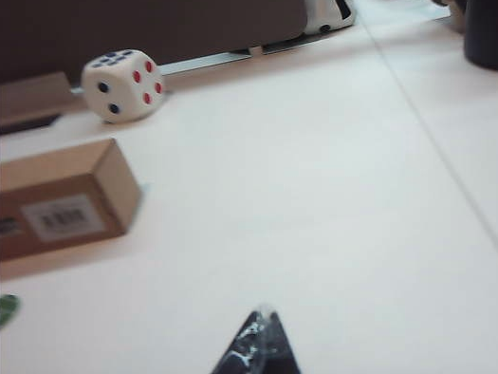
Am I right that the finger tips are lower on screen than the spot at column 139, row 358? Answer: no
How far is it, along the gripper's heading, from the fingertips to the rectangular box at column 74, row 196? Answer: around 22.1 centimetres
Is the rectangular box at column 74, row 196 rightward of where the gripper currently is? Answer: no
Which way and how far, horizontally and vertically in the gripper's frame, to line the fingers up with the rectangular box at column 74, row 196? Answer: left 18.8 centimetres, down 14.5 centimetres
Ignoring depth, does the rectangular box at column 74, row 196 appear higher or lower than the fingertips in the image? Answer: higher
